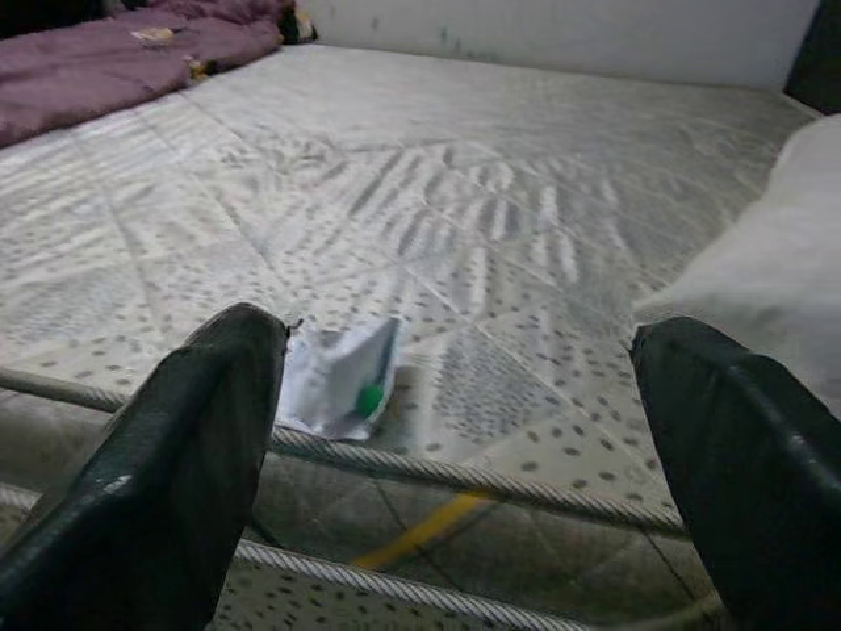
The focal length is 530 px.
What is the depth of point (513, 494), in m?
0.268
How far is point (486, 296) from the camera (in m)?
0.419
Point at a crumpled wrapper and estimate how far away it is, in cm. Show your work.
Location: (340, 380)
Opposite edges: (329, 438), (347, 329)
Apparent size = √((347 - 329)² + (438 - 329)²) = 110 px
True size ≈ 6.0 cm
Distance from the camera = focal length · true size / apparent size = 530 · 6.0 / 110 = 28.9 cm
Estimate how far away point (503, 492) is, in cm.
26.9
